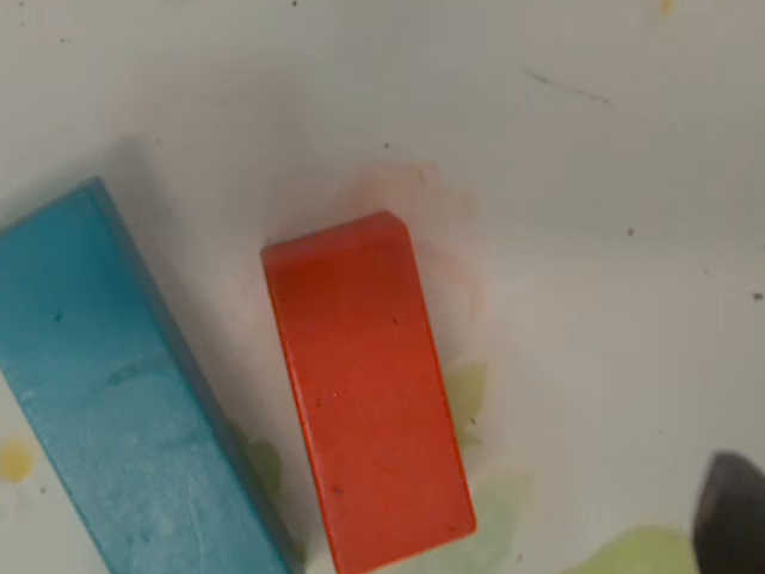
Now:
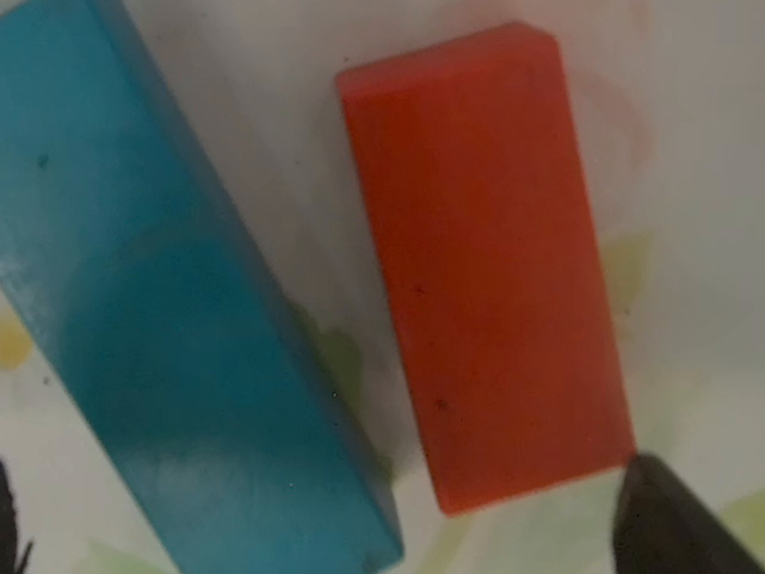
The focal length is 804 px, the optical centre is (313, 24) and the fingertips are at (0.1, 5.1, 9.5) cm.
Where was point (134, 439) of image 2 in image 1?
[113, 526]
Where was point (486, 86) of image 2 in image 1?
[362, 256]
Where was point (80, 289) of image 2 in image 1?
[78, 411]
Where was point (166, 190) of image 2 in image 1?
[142, 335]
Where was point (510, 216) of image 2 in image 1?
[380, 348]
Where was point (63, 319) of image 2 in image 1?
[65, 434]
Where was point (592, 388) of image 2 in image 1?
[446, 478]
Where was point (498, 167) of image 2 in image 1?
[371, 313]
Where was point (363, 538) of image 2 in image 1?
out of view
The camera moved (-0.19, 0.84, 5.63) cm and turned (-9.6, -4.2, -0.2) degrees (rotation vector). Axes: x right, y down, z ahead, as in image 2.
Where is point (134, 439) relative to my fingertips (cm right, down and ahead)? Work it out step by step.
In image 1: (113, 526)
Lens distortion: small, but non-square pixels can throw off triangulation
Depth by eye ~ 11.1 cm
Right of the camera ~ -2.5 cm
Down from the camera ~ 5.3 cm
From the fingertips = (right, down, depth) - fingertips = (-2.5, 5.3, 11.1) - (0.1, 5.1, 9.5) = (-2.6, 0.2, 1.6) cm
Between the fingers? maybe
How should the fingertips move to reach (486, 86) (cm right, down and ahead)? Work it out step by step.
In image 1: (362, 256)
Lens distortion: small
With the camera's turn undone = (362, 256) rotated by (9.6, 4.2, 0.2) degrees = (418, 117)
Shift in x = 418 - 486 = -68 px
Pixels from centre = 418 - 313 = 105 px
Depth = (focal length * move right - pixels from centre * move ahead) / shift = (804 * (-0.19) - 105 * 5.63) / (-68) = (-152.76 - 591.15) / (-68) = -743.91 / (-68) = 10.9 cm
Right of the camera = (x - centre x) * depth / focal length = (486 - 313) * 10.9 / 804 = 2.3 cm
Down from the camera = (y - centre y) * depth / focal length = (86 - 24) * 10.9 / 804 = 0.8 cm
From the fingertips = (right, down, depth) - fingertips = (2.3, 0.8, 10.9) - (0.1, 5.1, 9.5) = (2.2, -4.3, 1.4) cm
Between the fingers? no
